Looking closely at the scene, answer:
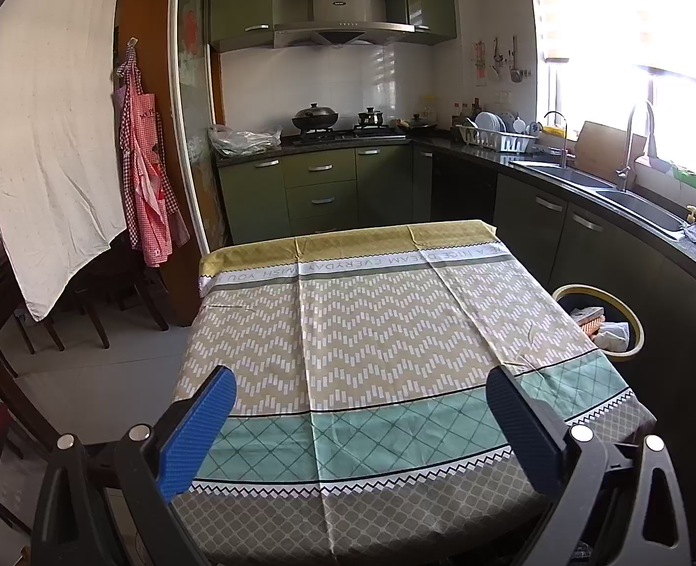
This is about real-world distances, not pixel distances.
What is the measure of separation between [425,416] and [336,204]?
1819mm

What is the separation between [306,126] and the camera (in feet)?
6.080

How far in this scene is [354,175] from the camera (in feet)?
6.236

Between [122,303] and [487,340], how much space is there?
2.274 metres

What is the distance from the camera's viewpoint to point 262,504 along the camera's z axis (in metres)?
0.218

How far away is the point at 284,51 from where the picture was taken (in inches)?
69.49

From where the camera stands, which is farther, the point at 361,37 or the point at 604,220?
the point at 361,37

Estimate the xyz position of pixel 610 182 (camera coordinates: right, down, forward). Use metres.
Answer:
(1.155, -0.451, 0.918)

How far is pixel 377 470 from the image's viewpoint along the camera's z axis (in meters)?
0.248

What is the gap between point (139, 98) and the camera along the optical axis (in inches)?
35.34

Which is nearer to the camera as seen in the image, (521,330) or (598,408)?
(598,408)

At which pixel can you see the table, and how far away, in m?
(363, 317), 0.445 m

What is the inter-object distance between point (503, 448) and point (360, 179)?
1.885 metres

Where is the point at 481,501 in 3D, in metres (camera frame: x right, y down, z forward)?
(0.118, 0.198, 0.203)

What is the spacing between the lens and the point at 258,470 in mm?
250

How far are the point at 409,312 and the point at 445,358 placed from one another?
0.104 m

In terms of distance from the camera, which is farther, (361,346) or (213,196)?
(213,196)

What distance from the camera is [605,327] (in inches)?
16.68
